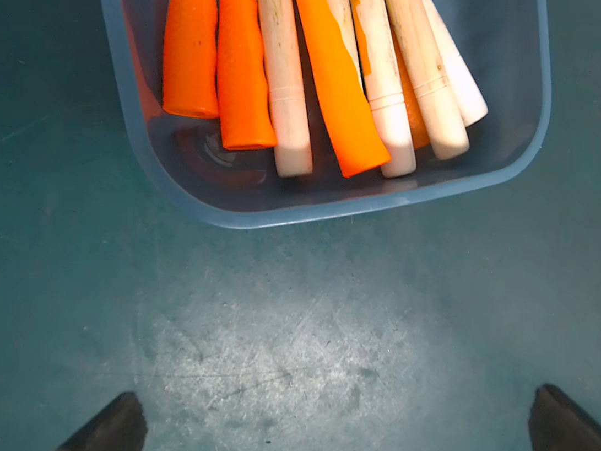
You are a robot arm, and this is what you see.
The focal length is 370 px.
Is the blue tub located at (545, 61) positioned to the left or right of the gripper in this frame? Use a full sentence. The blue tub located at (545, 61) lies to the gripper's right.
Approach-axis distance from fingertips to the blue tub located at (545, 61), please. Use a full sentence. Ignoring sideways offset, the blue tub located at (545, 61) is ahead of the fingertips along the tool axis by 18.7cm.
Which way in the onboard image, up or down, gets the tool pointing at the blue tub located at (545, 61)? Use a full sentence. To be aimed dead at the blue tub located at (545, 61), I should move in my camera view up.
